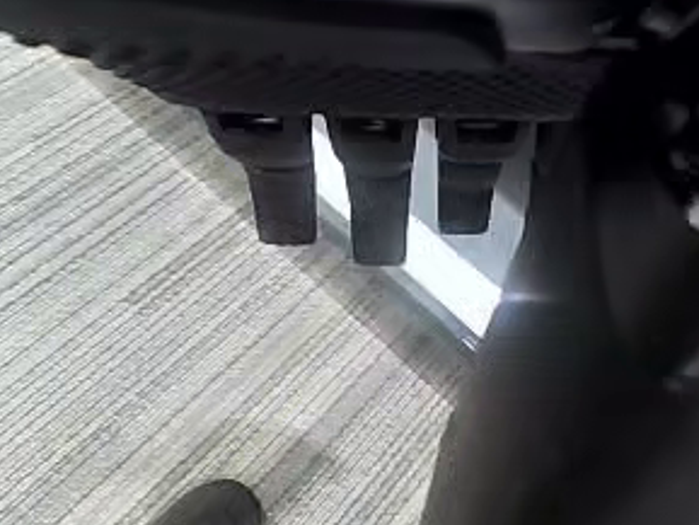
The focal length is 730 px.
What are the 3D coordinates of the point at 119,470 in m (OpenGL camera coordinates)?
(-0.163, -0.150, -0.562)

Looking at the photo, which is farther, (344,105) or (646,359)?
(344,105)

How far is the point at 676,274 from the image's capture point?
0.06 m

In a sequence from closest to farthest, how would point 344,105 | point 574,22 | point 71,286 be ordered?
point 574,22 → point 344,105 → point 71,286

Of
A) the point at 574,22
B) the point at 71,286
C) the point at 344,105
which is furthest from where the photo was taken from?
the point at 71,286

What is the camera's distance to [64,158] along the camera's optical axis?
2.108 ft

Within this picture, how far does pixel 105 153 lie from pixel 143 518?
0.976ft

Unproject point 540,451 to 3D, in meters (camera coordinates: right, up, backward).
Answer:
(0.020, -0.020, -0.074)

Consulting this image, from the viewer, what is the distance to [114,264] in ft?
2.02

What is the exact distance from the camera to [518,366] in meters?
0.08

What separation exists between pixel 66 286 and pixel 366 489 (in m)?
0.28

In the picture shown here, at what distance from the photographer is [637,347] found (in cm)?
6.2

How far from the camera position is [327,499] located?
0.58m

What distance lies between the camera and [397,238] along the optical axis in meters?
0.16

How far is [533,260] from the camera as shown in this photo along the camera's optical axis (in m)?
0.07

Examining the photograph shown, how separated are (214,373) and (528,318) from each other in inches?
21.42

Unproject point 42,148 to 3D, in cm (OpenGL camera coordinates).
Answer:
(-24.8, 9.4, -64.2)

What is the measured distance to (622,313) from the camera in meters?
0.06

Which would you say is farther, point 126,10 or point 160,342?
point 160,342

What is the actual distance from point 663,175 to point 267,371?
560 mm

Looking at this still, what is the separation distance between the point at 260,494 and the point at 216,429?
0.196ft

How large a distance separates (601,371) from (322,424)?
547mm

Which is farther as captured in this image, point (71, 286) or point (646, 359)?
point (71, 286)
